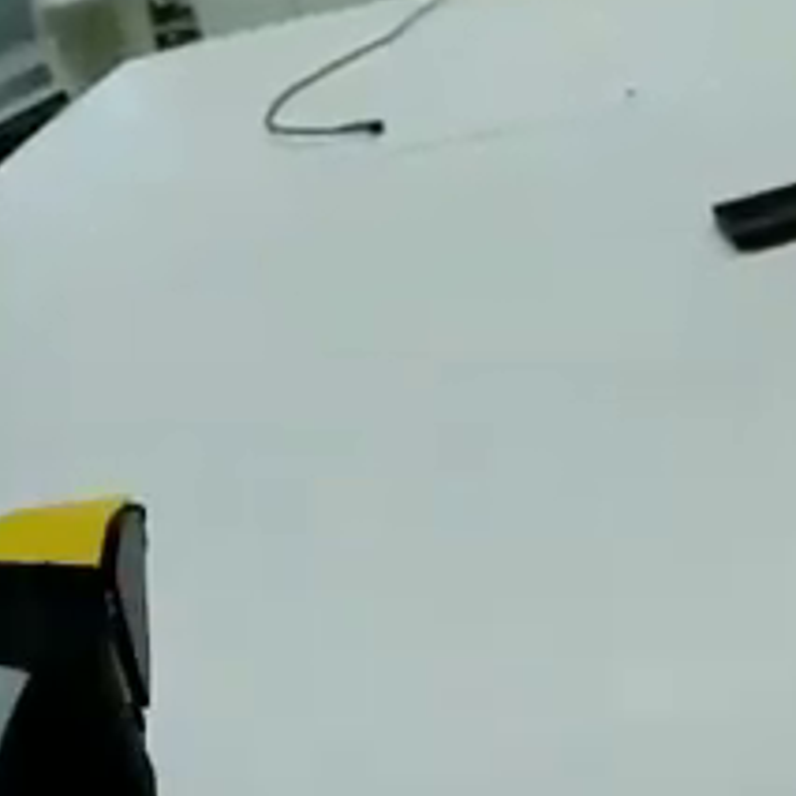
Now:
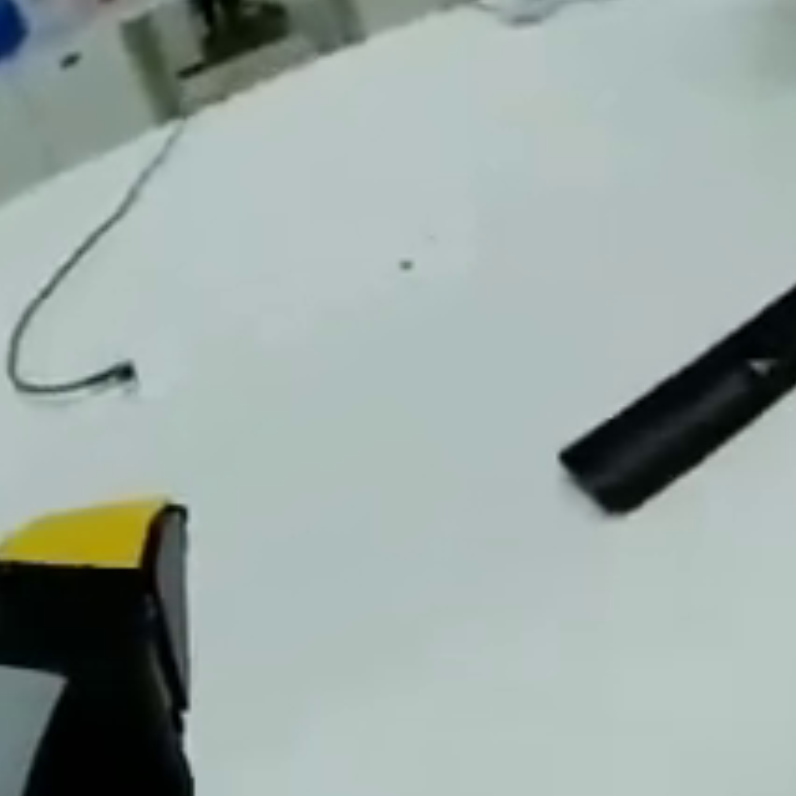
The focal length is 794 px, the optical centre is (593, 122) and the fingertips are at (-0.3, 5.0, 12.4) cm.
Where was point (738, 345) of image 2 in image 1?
out of view
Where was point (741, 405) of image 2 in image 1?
out of view
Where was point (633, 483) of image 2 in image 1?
[766, 234]
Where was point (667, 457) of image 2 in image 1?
out of view
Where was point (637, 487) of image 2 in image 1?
[769, 237]
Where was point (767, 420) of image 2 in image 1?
out of view
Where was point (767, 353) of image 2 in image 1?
out of view
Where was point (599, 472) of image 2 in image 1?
[741, 222]
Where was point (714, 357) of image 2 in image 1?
out of view
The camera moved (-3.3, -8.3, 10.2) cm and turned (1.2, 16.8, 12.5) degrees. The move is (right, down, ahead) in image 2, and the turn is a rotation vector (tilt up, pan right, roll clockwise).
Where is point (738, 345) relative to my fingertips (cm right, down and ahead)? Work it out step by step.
Match in image 1: out of view, so can't triangulate
Depth ≈ 34.3 cm
Right of the camera ≈ 6.5 cm
Down from the camera ≈ 10.0 cm
Offset = (right, down, depth) - fingertips = (6.5, 10.0, 34.3) - (-0.3, 5.0, 12.4) = (6.8, 5.0, 21.9) cm
Between the fingers? no
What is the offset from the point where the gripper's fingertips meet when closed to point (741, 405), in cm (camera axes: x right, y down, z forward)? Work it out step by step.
Match in image 1: out of view, so can't triangulate
Depth ≈ 31.5 cm
Right of the camera ≈ 6.3 cm
Down from the camera ≈ 11.9 cm
Offset = (right, down, depth) - fingertips = (6.3, 11.9, 31.5) - (-0.3, 5.0, 12.4) = (6.6, 6.9, 19.1) cm
Between the fingers? no
